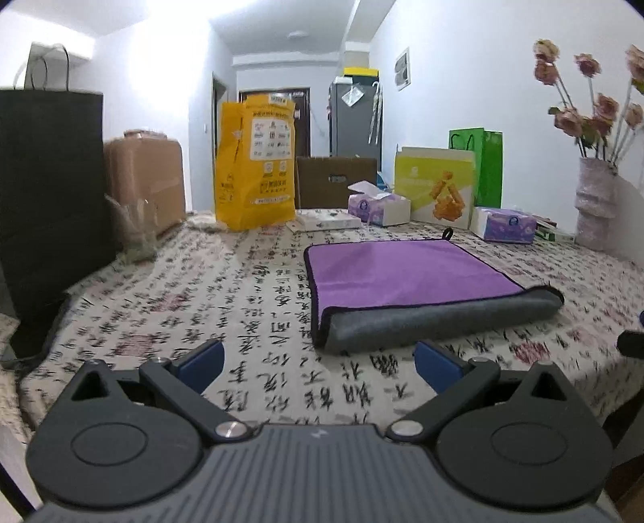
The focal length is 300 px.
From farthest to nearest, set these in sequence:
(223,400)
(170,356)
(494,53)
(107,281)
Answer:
(494,53)
(107,281)
(170,356)
(223,400)

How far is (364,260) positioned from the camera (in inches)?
17.92

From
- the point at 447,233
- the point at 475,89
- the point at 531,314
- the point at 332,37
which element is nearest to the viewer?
the point at 531,314

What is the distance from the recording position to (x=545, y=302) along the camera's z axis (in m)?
0.273

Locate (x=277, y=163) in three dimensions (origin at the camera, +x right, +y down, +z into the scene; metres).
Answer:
(-0.097, -0.238, 0.653)

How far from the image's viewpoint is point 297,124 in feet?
15.186

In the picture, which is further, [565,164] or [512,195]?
[512,195]

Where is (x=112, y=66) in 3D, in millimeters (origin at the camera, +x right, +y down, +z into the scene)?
(-2206, -2144, 2055)

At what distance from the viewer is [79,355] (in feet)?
0.701

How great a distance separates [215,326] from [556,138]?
1.162 m

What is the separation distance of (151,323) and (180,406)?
0.265 metres

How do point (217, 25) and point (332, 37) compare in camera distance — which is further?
point (332, 37)

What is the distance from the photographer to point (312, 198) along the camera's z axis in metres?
1.461

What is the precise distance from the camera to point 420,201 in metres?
0.739

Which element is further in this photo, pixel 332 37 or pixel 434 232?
pixel 332 37

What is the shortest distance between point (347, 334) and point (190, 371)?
0.161m

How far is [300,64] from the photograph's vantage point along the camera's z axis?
415.7 centimetres

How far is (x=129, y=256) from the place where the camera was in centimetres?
46.6

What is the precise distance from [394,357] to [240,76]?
211.88 inches

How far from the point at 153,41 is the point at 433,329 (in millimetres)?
3580

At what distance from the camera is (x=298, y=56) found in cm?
394.1

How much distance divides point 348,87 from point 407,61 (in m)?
1.055

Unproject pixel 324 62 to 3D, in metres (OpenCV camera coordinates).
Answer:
(0.065, -3.352, 4.066)
